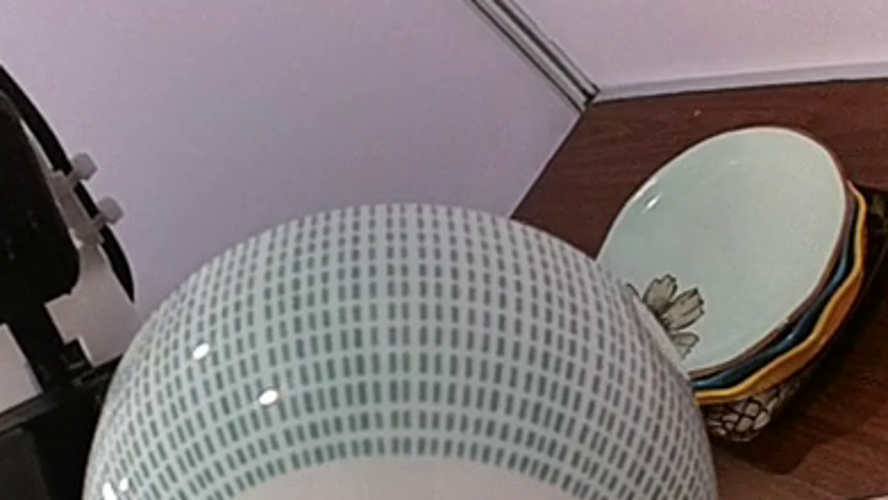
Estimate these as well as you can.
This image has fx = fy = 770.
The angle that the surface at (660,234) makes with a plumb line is 77 deg.
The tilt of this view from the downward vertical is 67 deg.
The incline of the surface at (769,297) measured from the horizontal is 10 deg.
